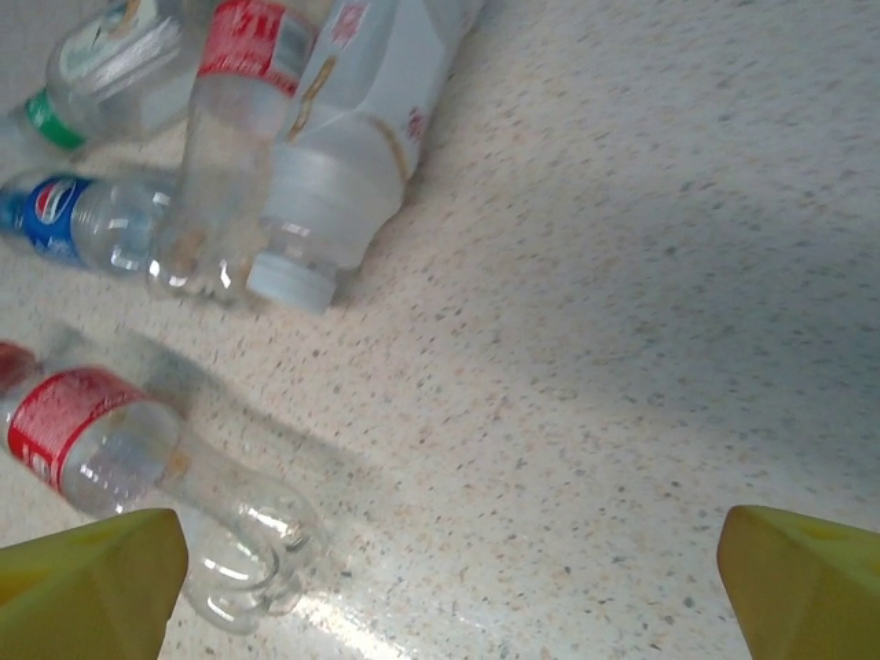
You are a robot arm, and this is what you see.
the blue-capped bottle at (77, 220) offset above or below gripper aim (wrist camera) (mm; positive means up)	1
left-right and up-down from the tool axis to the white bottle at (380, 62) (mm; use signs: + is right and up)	[-30, 76]
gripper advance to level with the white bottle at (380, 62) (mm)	202
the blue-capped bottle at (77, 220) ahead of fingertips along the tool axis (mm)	214
